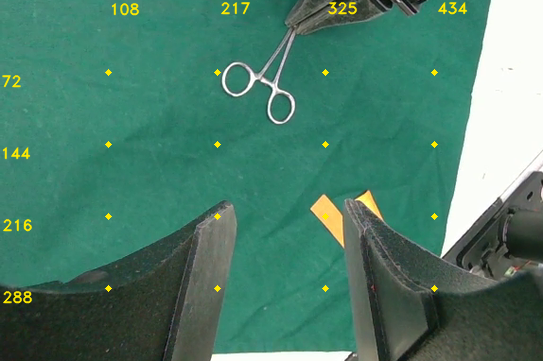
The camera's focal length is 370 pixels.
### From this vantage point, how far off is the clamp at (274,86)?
30.9 centimeters.

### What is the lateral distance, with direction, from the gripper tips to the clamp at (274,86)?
That's 1.8 centimeters to the left.

